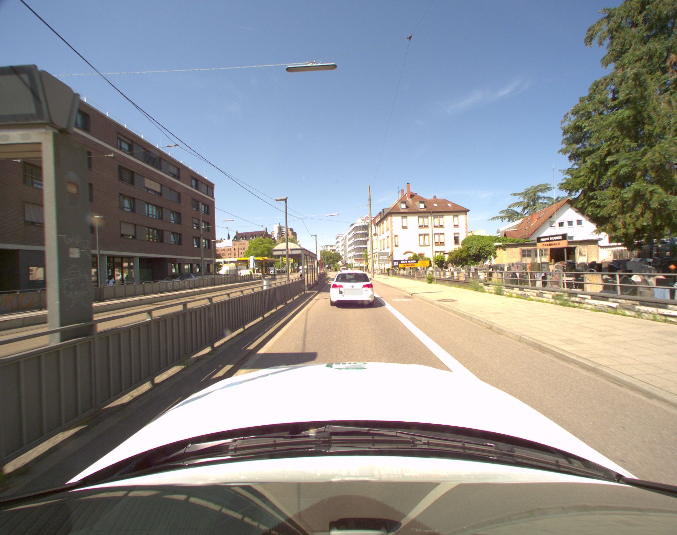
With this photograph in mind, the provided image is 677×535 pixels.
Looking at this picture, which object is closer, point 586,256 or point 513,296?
point 513,296

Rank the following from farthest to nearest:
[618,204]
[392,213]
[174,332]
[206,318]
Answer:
[392,213]
[618,204]
[206,318]
[174,332]

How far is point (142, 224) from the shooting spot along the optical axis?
1149 inches

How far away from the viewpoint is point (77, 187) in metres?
2.47

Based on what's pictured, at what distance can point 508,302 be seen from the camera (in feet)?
29.2

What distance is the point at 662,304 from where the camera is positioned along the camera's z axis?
5.31 metres

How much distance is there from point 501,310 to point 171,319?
327 inches

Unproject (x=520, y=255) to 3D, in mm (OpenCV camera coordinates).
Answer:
(20384, -1225, 29130)

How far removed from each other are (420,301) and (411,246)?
37806 mm

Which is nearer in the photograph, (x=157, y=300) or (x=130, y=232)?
(x=157, y=300)

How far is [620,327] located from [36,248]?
105 feet

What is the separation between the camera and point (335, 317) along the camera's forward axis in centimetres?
865

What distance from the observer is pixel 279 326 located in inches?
258

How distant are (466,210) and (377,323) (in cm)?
4862

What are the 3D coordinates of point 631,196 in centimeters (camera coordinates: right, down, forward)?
(874, -209, 767)

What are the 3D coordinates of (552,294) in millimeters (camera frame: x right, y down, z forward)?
(6723, 891, 8154)

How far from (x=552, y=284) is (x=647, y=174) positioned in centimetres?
445

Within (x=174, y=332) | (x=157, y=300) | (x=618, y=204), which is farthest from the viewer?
(x=157, y=300)

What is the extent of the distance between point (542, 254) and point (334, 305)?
29.7 metres

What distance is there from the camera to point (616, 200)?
8115 mm

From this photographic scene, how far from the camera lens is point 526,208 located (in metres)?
78.6

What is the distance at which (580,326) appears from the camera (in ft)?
18.0

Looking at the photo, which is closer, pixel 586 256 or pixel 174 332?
pixel 174 332
